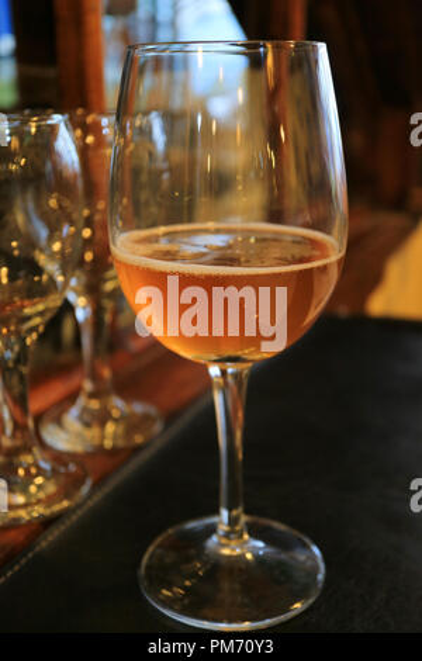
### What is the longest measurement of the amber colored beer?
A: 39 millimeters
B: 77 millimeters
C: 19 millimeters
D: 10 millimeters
B

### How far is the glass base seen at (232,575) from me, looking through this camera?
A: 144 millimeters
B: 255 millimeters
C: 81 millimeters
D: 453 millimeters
D

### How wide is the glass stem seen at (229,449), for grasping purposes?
9 millimeters.

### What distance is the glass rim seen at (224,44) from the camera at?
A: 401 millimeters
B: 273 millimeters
A

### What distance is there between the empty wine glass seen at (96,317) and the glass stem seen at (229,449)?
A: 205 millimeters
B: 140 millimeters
B

